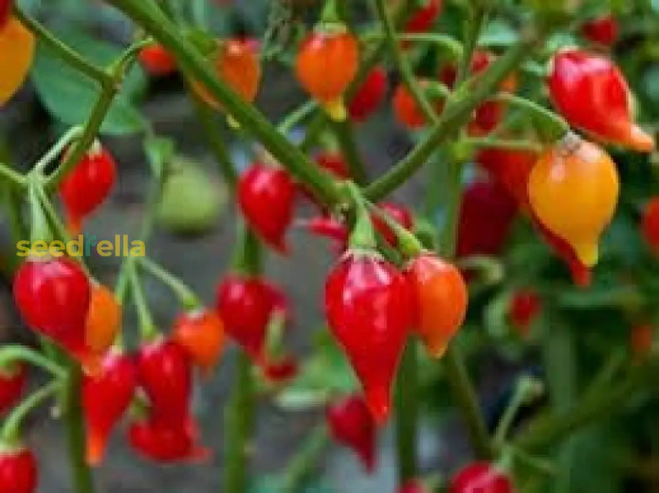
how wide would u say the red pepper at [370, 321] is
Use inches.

0.5 inches wide.

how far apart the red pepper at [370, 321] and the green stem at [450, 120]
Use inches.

Roughly 1.3 inches in a straight line.

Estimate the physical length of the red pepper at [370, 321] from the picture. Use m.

0.025 meters, roughly.

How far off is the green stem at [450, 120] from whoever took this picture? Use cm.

It's 33.9 centimeters away.

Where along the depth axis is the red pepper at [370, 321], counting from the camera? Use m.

0.335 meters from the camera.

